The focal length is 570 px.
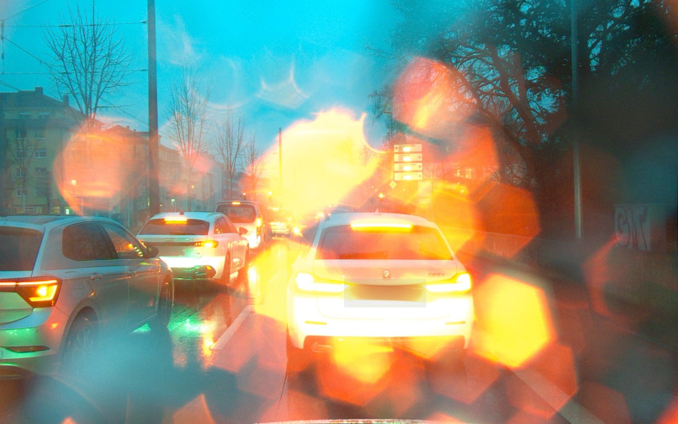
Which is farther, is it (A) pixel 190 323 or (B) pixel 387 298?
(A) pixel 190 323

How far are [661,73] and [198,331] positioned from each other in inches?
335

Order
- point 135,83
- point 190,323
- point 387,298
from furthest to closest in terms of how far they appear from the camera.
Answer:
point 135,83, point 190,323, point 387,298

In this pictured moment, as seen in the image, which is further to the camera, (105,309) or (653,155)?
(653,155)

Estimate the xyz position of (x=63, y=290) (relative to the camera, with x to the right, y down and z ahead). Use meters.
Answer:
(-2.23, 0.62, 4.52)

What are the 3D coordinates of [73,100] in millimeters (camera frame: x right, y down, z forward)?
(-6553, -2484, 13782)

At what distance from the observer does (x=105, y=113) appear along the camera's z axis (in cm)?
1398

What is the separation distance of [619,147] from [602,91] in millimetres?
1334

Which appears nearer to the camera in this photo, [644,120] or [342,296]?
[342,296]

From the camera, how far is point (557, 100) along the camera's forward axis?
14699 mm

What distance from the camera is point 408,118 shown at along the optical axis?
31909 millimetres

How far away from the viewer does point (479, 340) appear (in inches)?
193

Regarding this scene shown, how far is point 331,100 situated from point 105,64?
73.1 ft

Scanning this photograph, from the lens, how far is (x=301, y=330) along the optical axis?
4.93m

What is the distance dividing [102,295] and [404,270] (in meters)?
2.74

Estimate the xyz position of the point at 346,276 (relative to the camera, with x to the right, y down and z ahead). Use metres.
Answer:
(0.02, 0.56, 4.95)

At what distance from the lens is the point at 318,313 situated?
4903 mm

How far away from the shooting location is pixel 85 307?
4.75m

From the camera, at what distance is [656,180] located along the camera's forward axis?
512 inches

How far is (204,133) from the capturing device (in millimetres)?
24616

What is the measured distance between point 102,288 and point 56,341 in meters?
0.79

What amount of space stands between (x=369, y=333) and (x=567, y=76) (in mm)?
11192

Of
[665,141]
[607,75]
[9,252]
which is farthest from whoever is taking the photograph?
[607,75]
